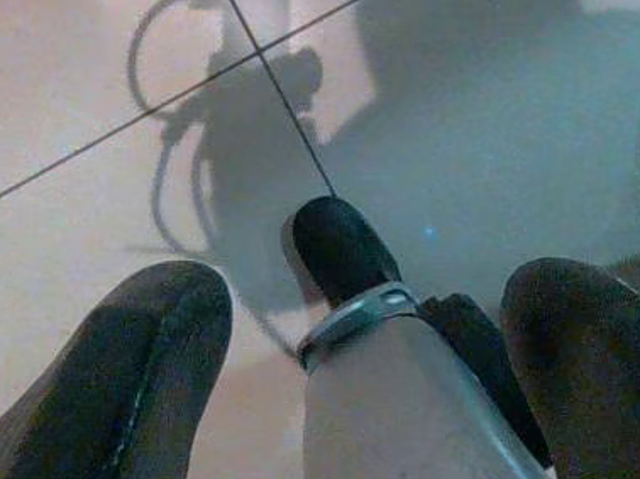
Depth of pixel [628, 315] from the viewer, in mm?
Around 80 mm.
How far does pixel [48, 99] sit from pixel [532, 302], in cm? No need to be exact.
Around 61 cm.
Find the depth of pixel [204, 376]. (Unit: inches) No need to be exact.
Around 4 in.
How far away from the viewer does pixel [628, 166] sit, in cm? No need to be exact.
Around 61 cm.
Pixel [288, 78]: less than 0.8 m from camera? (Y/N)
Y.
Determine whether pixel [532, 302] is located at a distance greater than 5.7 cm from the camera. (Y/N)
Y.
